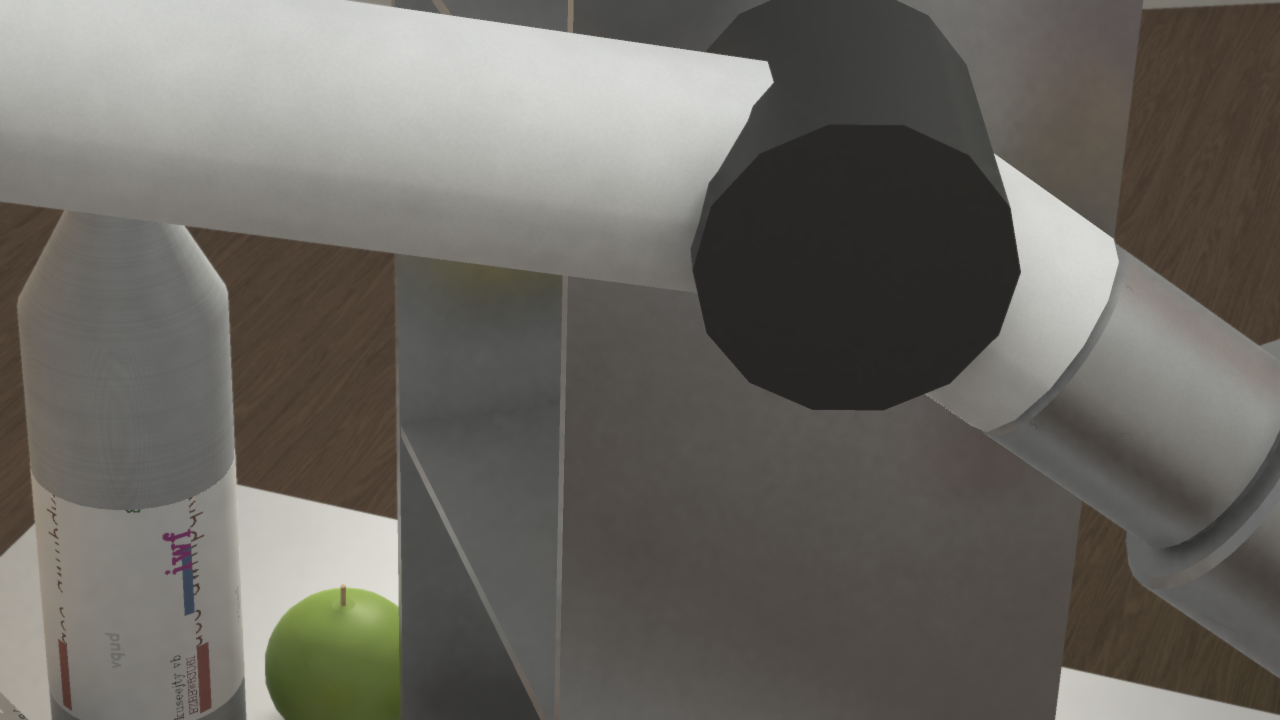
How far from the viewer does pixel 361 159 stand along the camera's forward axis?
742 mm

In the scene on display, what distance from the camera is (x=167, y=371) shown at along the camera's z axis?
47.65 inches

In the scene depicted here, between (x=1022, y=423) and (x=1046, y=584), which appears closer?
(x=1022, y=423)

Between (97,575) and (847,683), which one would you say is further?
(97,575)

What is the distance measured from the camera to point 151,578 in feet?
4.12

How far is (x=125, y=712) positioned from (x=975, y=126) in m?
0.64

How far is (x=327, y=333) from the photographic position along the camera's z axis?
328.7cm

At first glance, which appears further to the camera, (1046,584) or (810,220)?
(1046,584)

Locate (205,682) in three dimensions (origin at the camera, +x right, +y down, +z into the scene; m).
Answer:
(-0.192, 0.143, 1.295)

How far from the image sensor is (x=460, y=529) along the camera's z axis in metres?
1.12

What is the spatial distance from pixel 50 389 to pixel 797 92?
548 millimetres

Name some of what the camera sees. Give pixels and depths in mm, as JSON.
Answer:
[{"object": "bottle", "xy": [133, 473], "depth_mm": 1227}]

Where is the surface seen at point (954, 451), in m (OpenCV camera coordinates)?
(0.107, 0.031, 0.993)

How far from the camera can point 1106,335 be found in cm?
78.2

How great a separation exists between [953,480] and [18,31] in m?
0.40

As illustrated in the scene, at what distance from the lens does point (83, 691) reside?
128.8cm

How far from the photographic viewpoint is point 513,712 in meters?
1.27

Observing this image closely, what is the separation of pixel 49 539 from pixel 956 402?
22.80 inches
